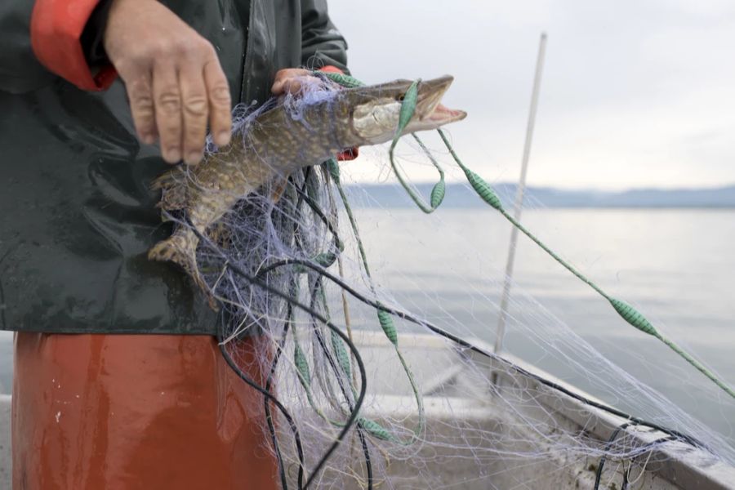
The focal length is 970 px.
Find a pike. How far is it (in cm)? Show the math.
Pixel: (287, 153)
Edges: (148, 254), (447, 75)
Size in the image = sqrt((447 - 148)^2 + (254 - 75)^2) = 348 px
Actual size: about 37.4 cm
Distance = focal length * actual size / size in the image = 970 * 37.4 / 348 = 104.2 cm
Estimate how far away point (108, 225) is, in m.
1.029
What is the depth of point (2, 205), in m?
1.015
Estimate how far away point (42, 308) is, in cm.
101.3
